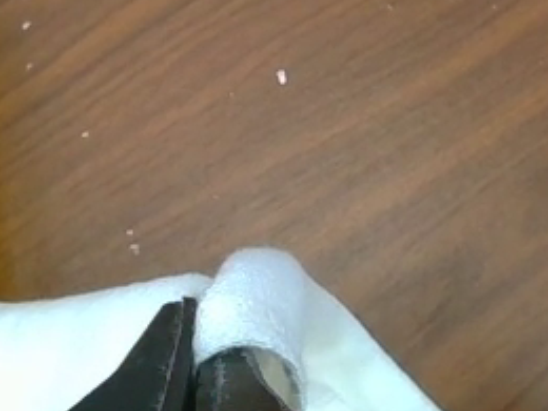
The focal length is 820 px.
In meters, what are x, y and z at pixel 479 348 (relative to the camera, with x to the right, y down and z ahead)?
(0.082, 0.057, 0.334)

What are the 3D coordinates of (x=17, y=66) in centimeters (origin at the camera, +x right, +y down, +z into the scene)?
(-10.7, -5.8, 33.9)

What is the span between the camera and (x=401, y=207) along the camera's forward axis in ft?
1.12

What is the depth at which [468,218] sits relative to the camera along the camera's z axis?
0.34 m

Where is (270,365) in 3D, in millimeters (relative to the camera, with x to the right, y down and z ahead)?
(-1, 25, 127)

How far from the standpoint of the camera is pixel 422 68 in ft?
1.17

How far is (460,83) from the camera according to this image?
356 mm

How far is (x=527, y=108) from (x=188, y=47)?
148mm

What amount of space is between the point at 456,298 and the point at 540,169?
6.7cm

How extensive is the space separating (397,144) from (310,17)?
0.07 meters

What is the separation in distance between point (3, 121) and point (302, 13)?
0.14m

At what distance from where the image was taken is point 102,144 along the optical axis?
336 mm

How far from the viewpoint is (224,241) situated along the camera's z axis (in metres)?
0.33

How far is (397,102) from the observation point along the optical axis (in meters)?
0.35

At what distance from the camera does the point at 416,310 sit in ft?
1.10

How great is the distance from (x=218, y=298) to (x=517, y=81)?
0.26m

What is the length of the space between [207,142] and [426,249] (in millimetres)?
100

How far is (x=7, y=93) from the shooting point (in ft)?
1.10
